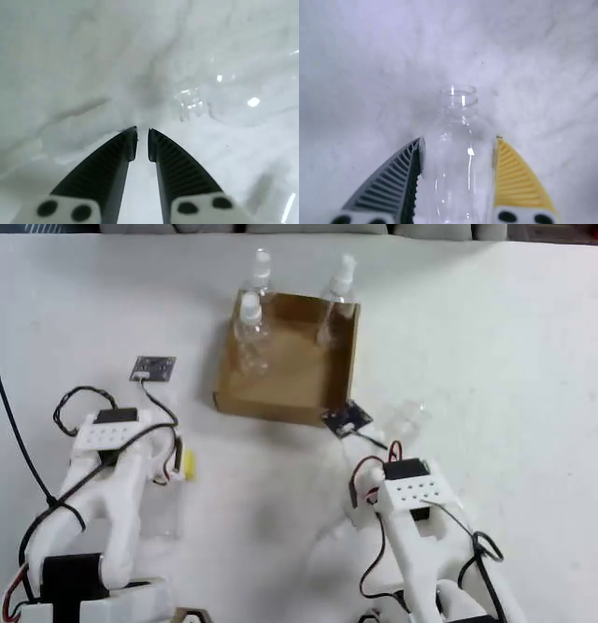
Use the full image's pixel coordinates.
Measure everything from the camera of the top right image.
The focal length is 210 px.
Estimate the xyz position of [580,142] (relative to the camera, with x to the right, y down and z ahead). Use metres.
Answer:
(0.085, 0.020, 0.136)

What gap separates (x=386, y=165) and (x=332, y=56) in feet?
0.240

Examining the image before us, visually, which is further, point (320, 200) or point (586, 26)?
point (320, 200)

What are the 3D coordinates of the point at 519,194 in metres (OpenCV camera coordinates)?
(0.027, 0.032, 0.083)

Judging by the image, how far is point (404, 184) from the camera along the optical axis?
90mm

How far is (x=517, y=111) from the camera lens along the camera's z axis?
133 millimetres

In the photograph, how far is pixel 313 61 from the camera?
124 mm

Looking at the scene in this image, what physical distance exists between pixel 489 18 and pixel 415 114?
0.235 ft

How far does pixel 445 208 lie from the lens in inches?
5.57

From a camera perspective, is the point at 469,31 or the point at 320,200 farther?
the point at 320,200

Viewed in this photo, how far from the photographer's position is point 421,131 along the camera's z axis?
0.457 feet

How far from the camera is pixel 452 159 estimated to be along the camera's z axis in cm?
13.2

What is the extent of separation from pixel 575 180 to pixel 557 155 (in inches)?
0.87

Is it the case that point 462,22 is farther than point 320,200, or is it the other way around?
point 320,200

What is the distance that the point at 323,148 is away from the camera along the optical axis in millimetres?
145

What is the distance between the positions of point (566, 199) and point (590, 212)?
0.023m

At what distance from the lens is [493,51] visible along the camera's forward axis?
0.401ft
